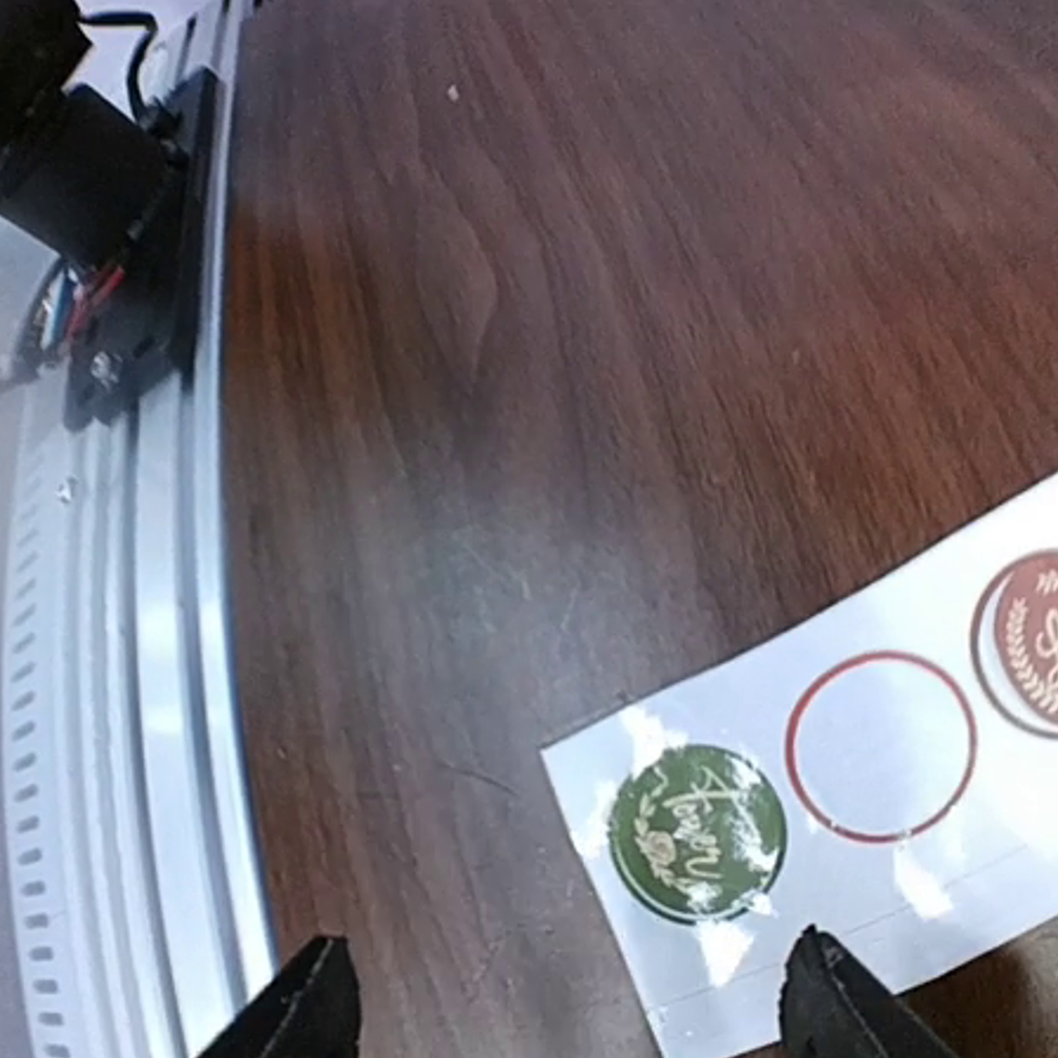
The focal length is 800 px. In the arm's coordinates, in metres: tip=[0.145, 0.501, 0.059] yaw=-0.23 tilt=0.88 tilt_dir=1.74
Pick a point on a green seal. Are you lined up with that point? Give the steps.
Green seal: at (695, 820)
Where the gripper would land if lowered vertically: (680, 944)
Gap right in the image ≈ 0.004 m
Gap up in the image ≈ 0.022 m
Image right, in the arm's axes = (cos(yaw), sin(yaw)) = (cos(-0.23), sin(-0.23)) = (0.974, -0.228)
Image up, in the arm's axes = (-sin(yaw), cos(yaw)) = (0.228, 0.974)
Move = gap right × image right + gap up × image up = 0.004 × (0.974, -0.228) + 0.022 × (0.228, 0.974) = (0.009, 0.021) m
Target = tip + move = (0.145, 0.501) + (0.009, 0.021) = (0.154, 0.522) m
Distance to move = √(0.009² + 0.021²) = 0.023 m
Lined up (within 0.02 m)? 0.023 ≥ 0.02, so no
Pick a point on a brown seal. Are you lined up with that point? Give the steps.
Brown seal: at (1056, 631)
Where the gripper would land if lowered vertically: (680, 944)
Gap right in the image ≈ 0.071 m
Gap up in the image ≈ 0.046 m
Image right, in the arm's axes = (cos(yaw), sin(yaw)) = (cos(-0.23), sin(-0.23)) = (0.974, -0.228)
Image up, in the arm's axes = (-sin(yaw), cos(yaw)) = (0.228, 0.974)
Move = gap right × image right + gap up × image up = 0.071 × (0.974, -0.228) + 0.046 × (0.228, 0.974) = (0.080, 0.029) m
Target = tip + move = (0.145, 0.501) + (0.080, 0.029) = (0.225, 0.530) m
Distance to move = √(0.080² + 0.029²) = 0.085 m
Lined up (within 0.02 m)? 0.085 ≥ 0.02, so no
